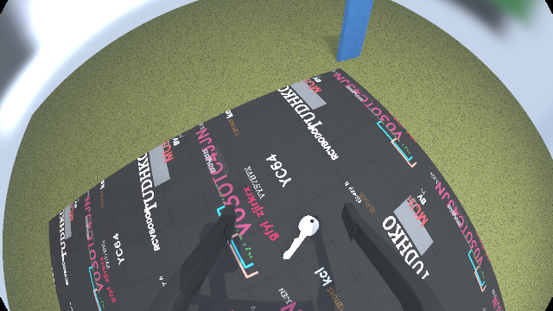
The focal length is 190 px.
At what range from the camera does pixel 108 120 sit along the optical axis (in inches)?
48.19

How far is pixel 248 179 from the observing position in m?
0.20

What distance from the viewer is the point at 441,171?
882mm

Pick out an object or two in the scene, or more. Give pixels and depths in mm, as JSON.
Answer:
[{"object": "key", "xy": [305, 231], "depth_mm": 171}]

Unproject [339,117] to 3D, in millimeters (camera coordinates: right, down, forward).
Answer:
(82, -49, 240)

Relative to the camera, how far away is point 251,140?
0.23 m

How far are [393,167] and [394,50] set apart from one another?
2048 millimetres

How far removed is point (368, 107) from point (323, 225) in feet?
0.58

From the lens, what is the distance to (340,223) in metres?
0.18

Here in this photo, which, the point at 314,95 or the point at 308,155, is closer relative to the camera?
the point at 308,155

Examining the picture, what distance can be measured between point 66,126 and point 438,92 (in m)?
3.94

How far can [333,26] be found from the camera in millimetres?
1768

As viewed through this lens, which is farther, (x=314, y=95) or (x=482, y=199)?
(x=482, y=199)

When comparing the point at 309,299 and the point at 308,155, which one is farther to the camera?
the point at 308,155

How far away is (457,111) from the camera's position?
1124 millimetres

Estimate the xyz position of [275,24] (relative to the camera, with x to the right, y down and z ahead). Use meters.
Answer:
(-0.014, -1.445, 1.795)

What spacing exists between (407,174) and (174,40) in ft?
8.43

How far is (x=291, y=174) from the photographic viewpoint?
0.20 meters
